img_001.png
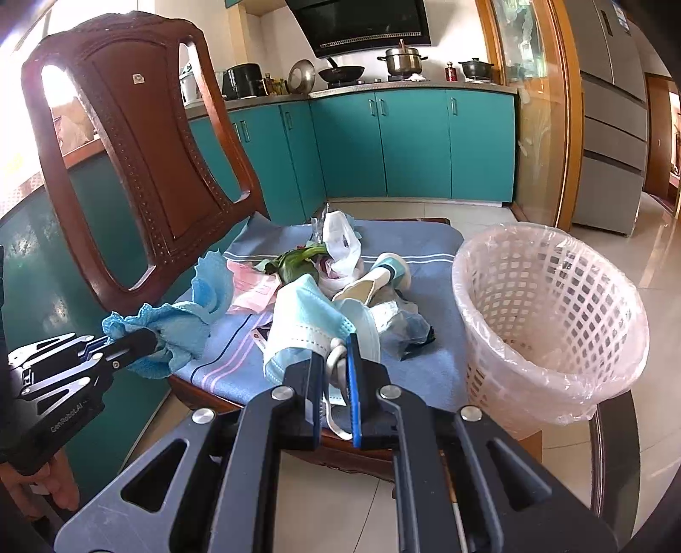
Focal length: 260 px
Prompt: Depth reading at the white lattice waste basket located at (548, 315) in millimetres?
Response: 328 mm

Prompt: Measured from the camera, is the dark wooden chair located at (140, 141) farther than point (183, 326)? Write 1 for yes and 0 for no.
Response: 1

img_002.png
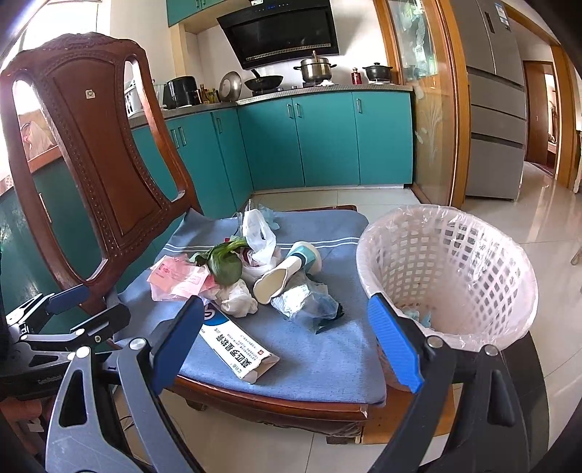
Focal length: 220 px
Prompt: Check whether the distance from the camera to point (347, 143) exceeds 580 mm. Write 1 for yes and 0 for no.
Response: 1

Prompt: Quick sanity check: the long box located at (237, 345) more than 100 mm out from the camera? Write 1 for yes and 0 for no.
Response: 1

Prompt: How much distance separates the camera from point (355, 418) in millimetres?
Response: 153 mm

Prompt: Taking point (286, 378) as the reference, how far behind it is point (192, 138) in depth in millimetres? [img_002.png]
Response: 793 mm

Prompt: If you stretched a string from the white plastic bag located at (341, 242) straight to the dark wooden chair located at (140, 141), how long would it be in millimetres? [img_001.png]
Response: 353 mm

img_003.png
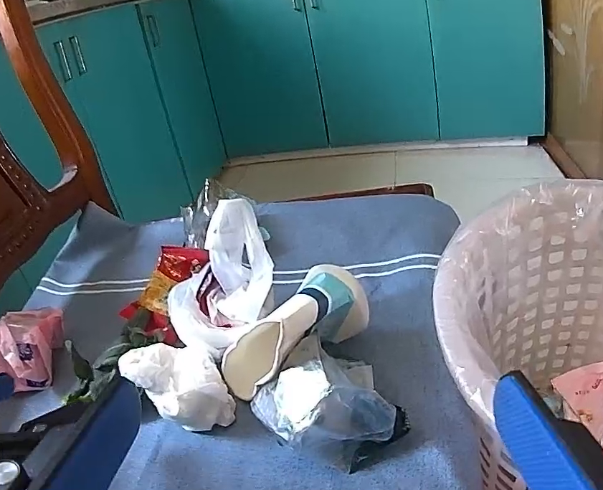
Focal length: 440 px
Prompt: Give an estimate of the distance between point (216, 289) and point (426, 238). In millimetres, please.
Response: 188 mm

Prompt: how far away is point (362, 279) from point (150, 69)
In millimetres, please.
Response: 1126 mm

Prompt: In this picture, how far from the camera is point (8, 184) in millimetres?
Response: 379 mm

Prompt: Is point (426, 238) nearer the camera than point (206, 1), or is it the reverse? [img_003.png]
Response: Point (426, 238)

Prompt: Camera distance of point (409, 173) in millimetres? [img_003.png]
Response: 1457 mm

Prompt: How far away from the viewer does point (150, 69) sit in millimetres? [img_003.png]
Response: 1188 mm

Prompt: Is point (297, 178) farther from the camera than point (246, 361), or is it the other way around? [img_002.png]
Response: Point (297, 178)

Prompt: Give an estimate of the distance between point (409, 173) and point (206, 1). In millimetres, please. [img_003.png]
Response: 953 mm

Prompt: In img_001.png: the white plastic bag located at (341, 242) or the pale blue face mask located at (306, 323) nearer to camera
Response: The pale blue face mask

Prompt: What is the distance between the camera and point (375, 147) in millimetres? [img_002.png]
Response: 1395 mm

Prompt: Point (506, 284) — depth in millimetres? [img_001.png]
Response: 347 mm

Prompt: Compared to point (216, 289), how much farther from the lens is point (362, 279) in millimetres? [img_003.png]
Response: 71 mm

